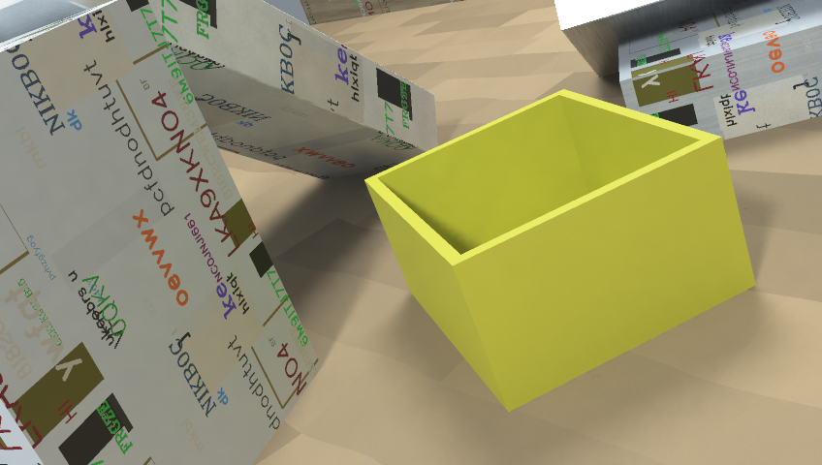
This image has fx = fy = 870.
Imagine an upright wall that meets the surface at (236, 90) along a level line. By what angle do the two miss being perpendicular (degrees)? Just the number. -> 36
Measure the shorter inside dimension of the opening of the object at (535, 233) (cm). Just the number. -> 8
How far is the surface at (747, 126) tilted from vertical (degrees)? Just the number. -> 0
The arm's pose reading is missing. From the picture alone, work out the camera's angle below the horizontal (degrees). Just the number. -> 22
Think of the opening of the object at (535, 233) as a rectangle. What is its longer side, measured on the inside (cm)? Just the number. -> 9
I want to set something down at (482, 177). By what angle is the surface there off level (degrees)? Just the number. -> 90
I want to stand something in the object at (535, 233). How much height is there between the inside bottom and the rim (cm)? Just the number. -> 5
